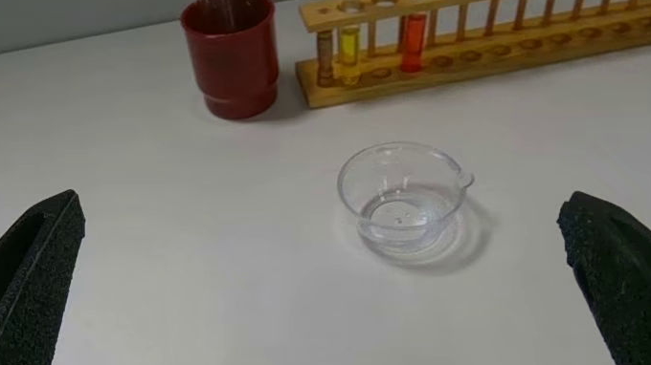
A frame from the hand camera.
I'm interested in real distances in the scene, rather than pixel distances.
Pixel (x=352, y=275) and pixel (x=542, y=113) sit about 23cm from each other.
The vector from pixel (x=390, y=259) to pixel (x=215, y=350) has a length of 13cm.
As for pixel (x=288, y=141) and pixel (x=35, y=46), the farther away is pixel (x=35, y=46).
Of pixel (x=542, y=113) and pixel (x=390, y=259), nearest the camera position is pixel (x=390, y=259).
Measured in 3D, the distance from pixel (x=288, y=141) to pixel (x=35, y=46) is 38cm.
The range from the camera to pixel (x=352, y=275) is 42cm.
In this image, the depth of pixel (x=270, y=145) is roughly 52cm.
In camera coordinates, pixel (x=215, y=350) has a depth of 38cm.
